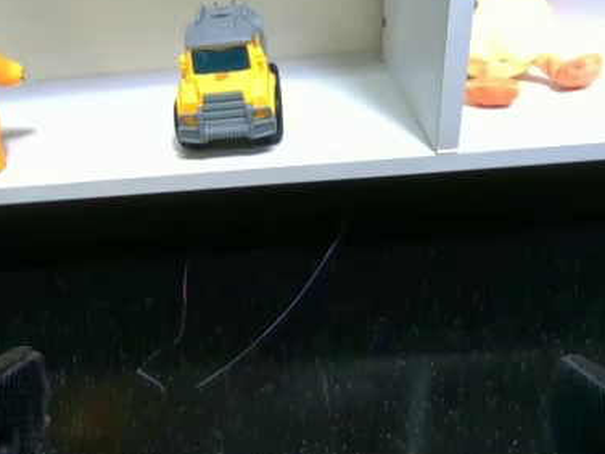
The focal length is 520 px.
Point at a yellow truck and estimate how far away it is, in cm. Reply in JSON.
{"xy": [229, 107], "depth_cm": 30.3}
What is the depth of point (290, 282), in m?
0.357
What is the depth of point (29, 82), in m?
0.466
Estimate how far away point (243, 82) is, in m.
0.305
